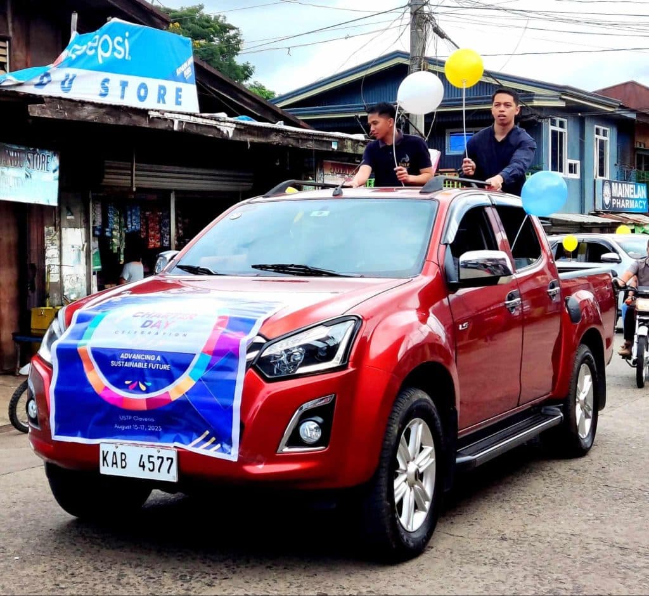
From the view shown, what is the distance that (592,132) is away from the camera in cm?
3381

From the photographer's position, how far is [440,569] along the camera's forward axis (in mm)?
4285

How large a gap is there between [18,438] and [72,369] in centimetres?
468

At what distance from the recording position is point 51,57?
13.7m

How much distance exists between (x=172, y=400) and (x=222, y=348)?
12.1 inches

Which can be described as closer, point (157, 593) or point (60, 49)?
point (157, 593)

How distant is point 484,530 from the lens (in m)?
4.97

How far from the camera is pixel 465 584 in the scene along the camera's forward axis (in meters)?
4.09

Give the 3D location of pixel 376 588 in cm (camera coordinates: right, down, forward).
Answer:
(22, 123, 400)

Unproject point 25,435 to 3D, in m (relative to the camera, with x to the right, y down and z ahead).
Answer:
(-2.77, 1.27, 8.72)

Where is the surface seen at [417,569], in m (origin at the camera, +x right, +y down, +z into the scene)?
(0.42, 1.23, 4.27)

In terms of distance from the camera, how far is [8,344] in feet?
38.2

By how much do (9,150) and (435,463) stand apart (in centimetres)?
798

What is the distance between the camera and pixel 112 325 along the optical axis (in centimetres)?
428

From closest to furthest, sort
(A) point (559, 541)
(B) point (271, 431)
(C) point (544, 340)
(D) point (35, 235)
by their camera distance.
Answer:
(B) point (271, 431) < (A) point (559, 541) < (C) point (544, 340) < (D) point (35, 235)

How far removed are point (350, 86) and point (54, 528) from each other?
2819cm

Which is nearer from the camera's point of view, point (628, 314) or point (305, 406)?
point (305, 406)

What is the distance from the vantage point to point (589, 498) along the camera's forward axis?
5.69 metres

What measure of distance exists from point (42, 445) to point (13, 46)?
10.1 meters

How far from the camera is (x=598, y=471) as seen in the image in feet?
21.2

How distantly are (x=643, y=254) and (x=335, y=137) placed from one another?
6.94 meters

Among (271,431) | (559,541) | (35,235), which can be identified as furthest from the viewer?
(35,235)

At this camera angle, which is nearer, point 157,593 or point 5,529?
point 157,593
